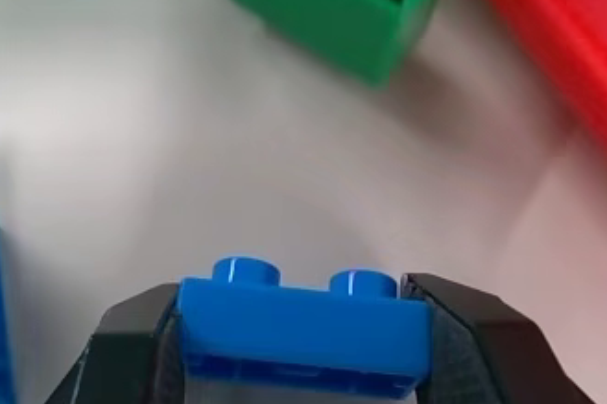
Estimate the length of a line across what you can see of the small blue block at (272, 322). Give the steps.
Actual span ≈ 3.0 cm
Endpoints: (180, 312), (429, 340)
Apparent span = √((429 − 180)² + (340 − 312)²) = 251 px
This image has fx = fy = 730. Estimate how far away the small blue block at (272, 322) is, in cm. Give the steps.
Depth = focal length × actual span ÷ apparent span = 730 × 3.0 ÷ 251 = 8.7 cm
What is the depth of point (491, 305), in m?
0.083
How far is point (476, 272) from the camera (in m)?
0.114
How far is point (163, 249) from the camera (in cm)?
11.4
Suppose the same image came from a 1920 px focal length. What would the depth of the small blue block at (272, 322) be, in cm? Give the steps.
Depth = focal length × actual span ÷ apparent span = 1920 × 3.0 ÷ 251 = 22.9 cm
